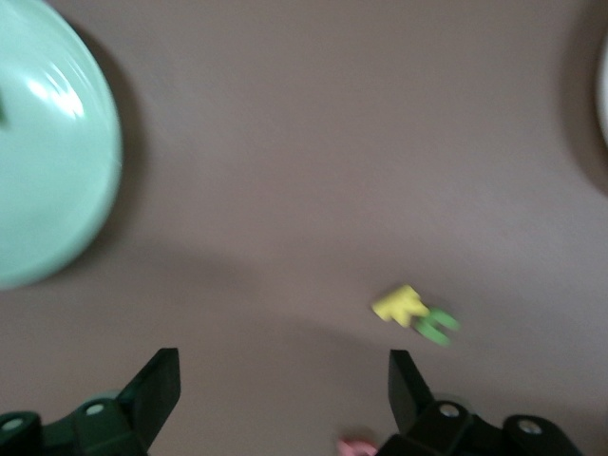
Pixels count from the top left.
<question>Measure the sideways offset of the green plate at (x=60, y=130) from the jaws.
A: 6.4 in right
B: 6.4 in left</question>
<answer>B</answer>
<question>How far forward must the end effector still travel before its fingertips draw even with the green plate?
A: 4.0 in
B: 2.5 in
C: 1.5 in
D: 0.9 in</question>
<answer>A</answer>
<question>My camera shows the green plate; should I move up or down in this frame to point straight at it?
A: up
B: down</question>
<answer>A</answer>
